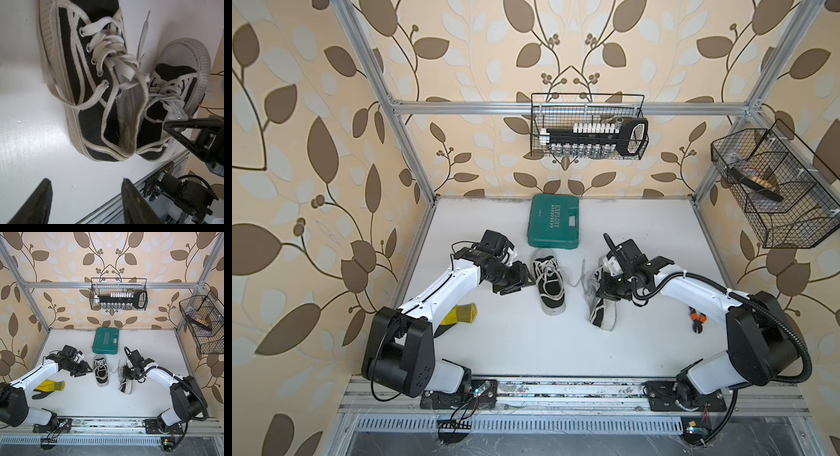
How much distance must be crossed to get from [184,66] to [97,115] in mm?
211

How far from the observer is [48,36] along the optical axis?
0.120 m

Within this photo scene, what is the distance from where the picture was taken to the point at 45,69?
14.5 cm

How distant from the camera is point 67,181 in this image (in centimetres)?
22.0

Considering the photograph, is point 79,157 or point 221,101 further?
point 221,101

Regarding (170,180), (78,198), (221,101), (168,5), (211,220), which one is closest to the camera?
(78,198)

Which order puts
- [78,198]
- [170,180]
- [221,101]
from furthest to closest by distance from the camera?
[221,101], [170,180], [78,198]

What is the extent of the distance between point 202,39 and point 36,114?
51.6 centimetres

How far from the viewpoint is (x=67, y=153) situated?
0.668 feet

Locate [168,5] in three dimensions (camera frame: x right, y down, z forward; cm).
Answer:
(10.9, -19.9, 28.5)

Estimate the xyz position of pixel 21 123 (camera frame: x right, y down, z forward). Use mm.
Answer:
(-112, 14, 141)

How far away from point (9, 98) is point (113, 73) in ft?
0.386

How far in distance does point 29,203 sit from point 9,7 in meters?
0.159

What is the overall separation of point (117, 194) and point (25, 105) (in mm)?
328

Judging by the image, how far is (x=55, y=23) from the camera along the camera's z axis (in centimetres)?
11.1

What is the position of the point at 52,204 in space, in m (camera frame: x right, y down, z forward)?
(-0.104, 0.152, 0.210)

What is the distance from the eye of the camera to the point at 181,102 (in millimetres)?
263

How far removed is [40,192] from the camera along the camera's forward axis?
0.230 ft

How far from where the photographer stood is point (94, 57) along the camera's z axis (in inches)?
5.18

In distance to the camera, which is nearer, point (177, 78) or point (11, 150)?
point (11, 150)

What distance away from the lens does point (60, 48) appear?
118mm

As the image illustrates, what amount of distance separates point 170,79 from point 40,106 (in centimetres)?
23.9

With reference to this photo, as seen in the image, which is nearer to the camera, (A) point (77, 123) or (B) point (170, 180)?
(A) point (77, 123)
